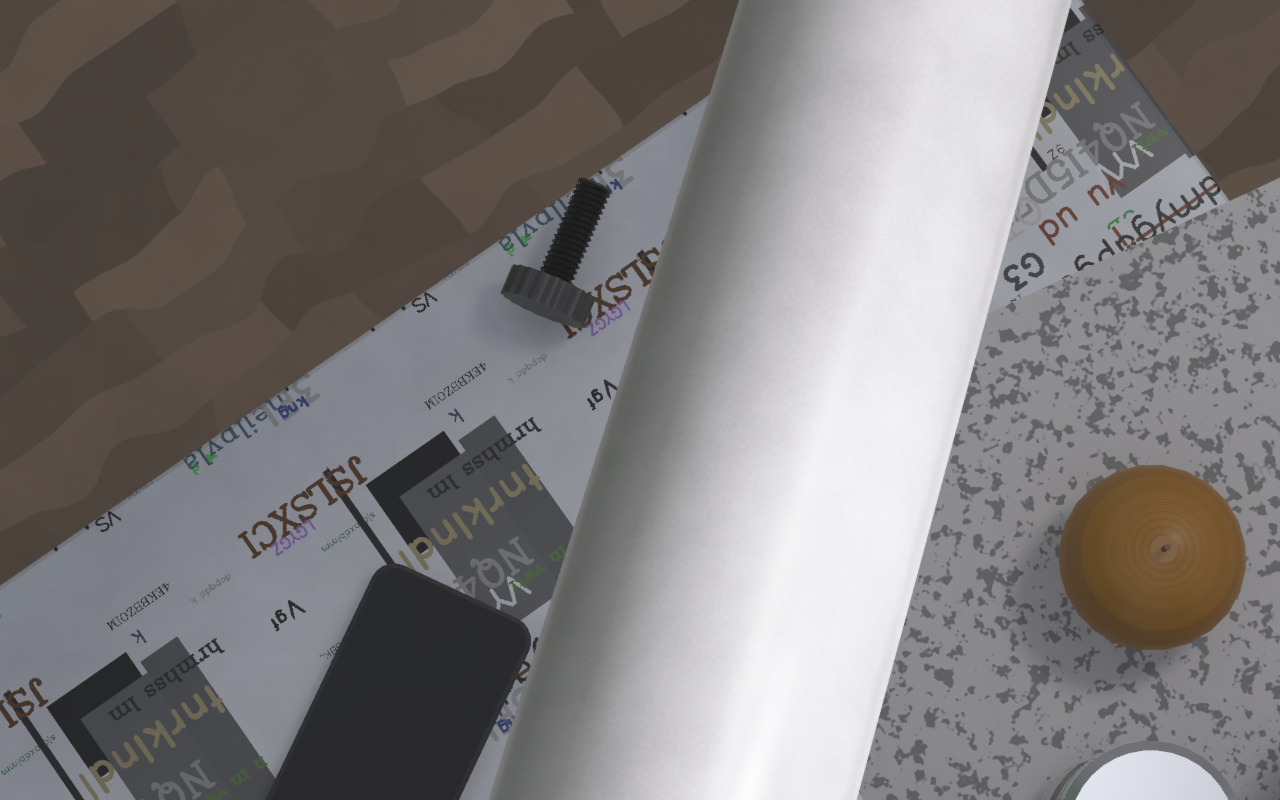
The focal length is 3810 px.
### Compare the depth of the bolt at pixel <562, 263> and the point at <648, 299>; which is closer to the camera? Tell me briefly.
the point at <648, 299>

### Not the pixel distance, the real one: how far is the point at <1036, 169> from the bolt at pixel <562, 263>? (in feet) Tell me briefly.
0.7 feet or so.

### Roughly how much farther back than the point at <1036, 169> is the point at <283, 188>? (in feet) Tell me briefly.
Close to 2.2 feet.

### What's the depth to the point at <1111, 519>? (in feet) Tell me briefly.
Maybe 5.1 feet.

